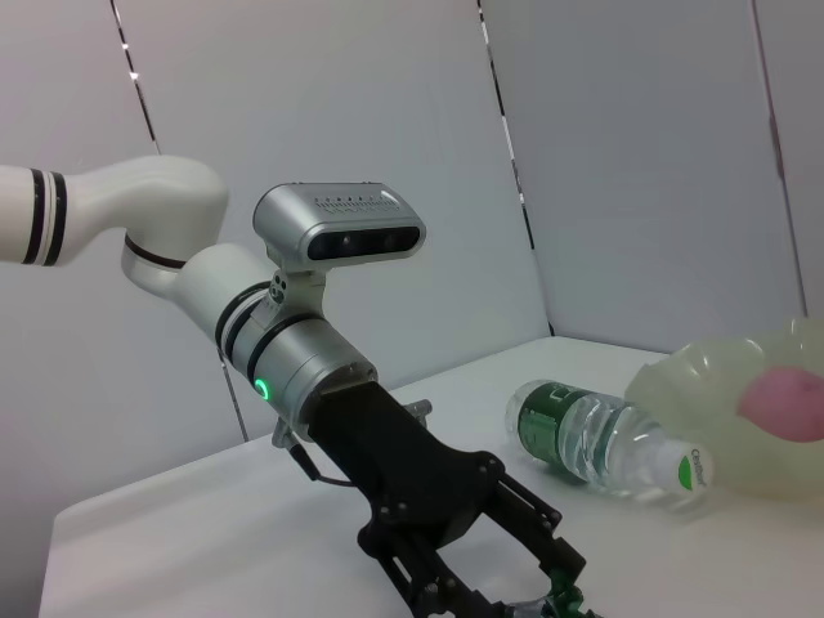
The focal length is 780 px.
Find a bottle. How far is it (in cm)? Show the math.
Pixel: (596, 440)
Endpoints: (597, 487), (622, 399)
Size in pixels = sqrt((622 - 597)^2 + (487 - 399)^2) = 91 px
Actual size ≈ 5.9 cm
Depth = focal length * actual size / size in pixels = 780 * 5.9 / 91 = 50.6 cm
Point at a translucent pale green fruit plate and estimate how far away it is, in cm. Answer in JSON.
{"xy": [690, 392], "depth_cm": 56.8}
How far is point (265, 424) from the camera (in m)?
0.876
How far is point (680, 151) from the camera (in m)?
0.692
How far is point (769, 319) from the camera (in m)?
0.652
